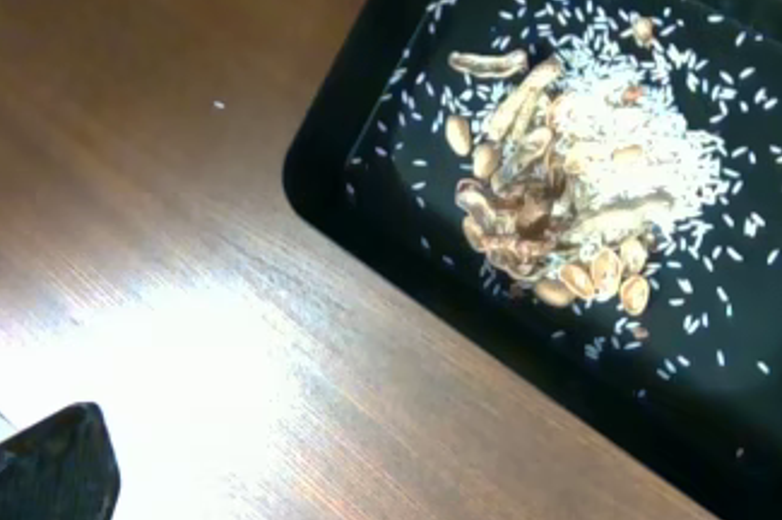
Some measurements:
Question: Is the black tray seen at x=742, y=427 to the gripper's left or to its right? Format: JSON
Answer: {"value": "right"}

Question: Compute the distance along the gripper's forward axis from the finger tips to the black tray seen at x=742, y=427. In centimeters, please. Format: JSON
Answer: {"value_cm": 18.5}

